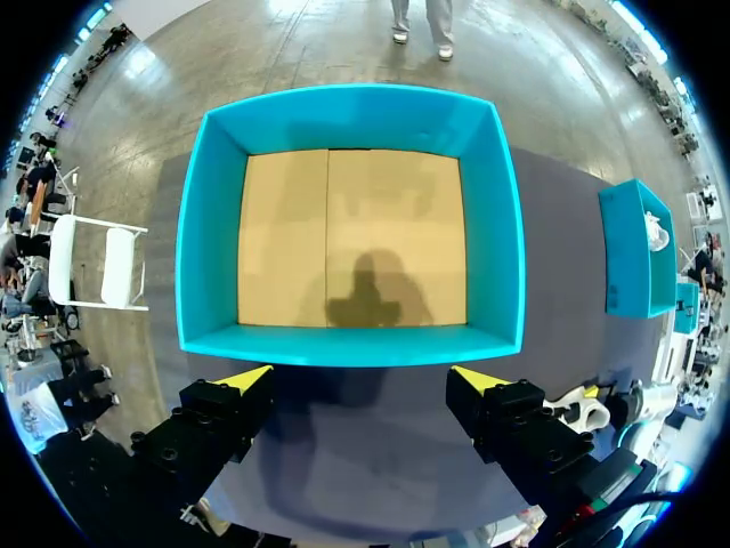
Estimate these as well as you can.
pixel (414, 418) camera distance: 0.346 m.
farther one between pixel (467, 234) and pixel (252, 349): Pixel (467, 234).
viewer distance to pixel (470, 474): 0.346 m.
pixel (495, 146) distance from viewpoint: 0.223 m.
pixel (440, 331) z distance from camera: 0.304 m.
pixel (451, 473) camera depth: 0.346 m.
